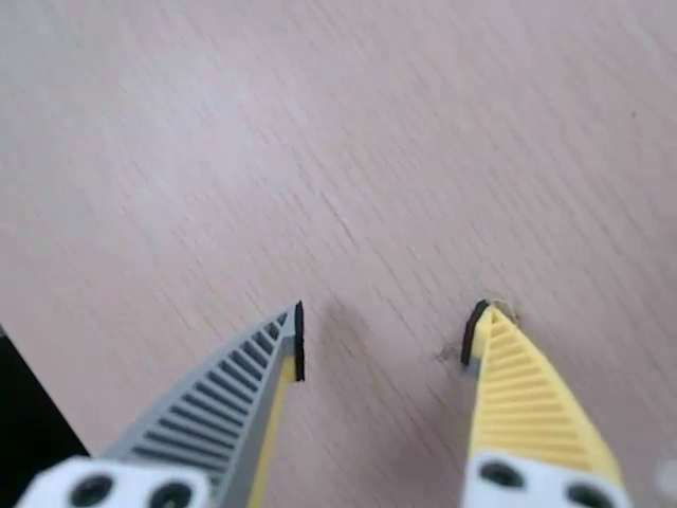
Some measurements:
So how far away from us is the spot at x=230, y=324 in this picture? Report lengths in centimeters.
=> 13.2
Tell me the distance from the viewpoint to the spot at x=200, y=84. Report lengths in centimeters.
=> 12.4
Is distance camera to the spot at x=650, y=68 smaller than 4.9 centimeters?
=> No
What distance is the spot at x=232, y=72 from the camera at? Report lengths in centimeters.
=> 12.2
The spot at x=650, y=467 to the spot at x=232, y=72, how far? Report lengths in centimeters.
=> 14.5
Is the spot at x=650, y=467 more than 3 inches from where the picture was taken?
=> Yes
